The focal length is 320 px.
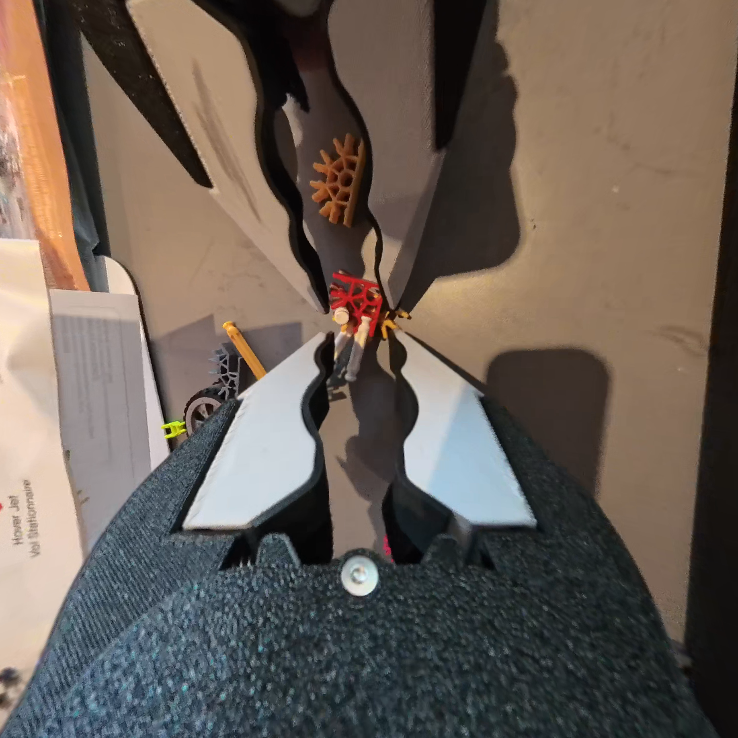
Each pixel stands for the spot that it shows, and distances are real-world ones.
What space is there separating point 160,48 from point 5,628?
155 mm

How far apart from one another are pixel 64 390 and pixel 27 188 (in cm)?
15.5

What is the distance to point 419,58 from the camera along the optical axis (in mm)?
78

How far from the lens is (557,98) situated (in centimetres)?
12.4

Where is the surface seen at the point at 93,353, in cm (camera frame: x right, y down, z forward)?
(-12.3, -0.7, 14.4)

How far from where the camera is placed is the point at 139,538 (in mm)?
60

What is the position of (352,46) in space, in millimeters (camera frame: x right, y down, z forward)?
(-4, -76, 77)

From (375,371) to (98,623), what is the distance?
0.435 ft

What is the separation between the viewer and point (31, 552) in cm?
8.6

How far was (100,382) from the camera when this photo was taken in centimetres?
14.7

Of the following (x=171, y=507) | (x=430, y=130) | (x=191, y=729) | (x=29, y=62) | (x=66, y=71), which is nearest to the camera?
(x=191, y=729)

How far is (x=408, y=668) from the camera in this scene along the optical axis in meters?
0.042

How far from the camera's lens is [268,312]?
7.22 inches

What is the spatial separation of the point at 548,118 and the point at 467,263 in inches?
2.36

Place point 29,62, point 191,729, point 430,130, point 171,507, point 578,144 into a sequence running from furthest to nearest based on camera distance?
point 29,62, point 578,144, point 430,130, point 171,507, point 191,729

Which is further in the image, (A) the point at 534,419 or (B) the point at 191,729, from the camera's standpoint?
(A) the point at 534,419

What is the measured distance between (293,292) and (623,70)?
160 mm

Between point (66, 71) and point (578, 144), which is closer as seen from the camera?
point (578, 144)

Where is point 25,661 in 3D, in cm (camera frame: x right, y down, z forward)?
(-9.5, 8.1, 8.9)

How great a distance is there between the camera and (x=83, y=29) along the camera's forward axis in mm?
77

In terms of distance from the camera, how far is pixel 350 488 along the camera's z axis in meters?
0.185

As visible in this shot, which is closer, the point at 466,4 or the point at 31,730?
the point at 31,730

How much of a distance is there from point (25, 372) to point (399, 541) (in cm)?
16.9
